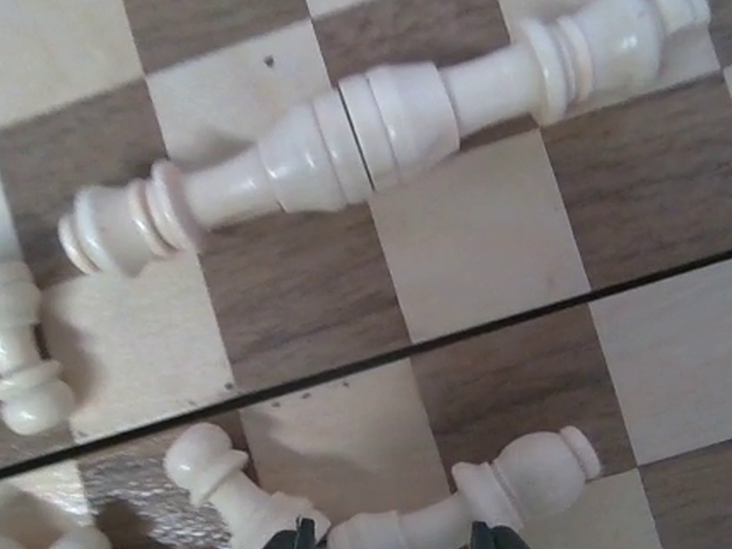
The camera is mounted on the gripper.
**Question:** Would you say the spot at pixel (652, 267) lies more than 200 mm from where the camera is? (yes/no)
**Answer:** No

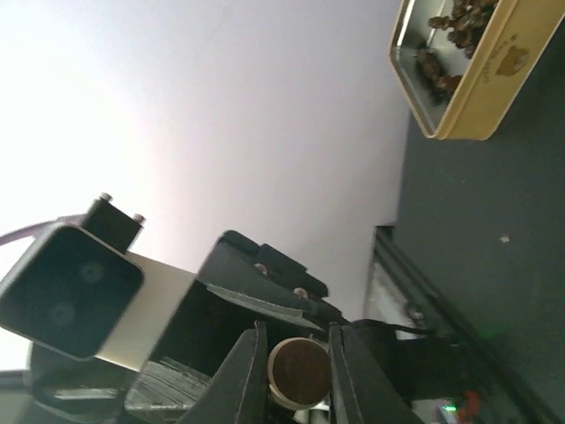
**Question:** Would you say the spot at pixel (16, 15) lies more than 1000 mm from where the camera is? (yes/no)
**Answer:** No

